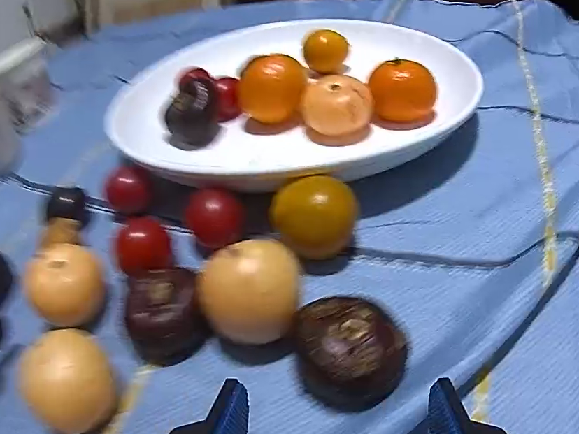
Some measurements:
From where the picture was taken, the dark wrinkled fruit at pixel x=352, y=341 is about 14.4 cm away.
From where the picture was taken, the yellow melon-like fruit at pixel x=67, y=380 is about 13.0 cm away.
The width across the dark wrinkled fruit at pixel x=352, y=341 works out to 3.8 cm.
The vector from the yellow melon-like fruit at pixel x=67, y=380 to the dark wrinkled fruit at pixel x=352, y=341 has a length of 10.5 cm.
